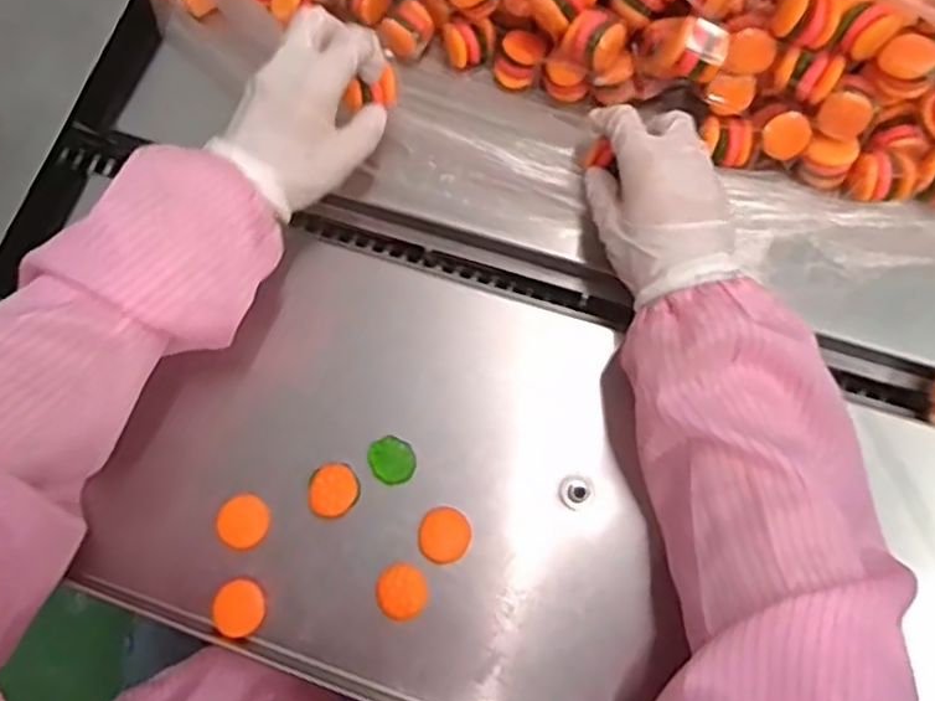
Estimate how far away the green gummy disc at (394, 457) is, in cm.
43.3
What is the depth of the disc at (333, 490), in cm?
42.3
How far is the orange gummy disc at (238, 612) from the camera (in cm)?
40.5
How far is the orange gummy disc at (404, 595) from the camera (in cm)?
40.8
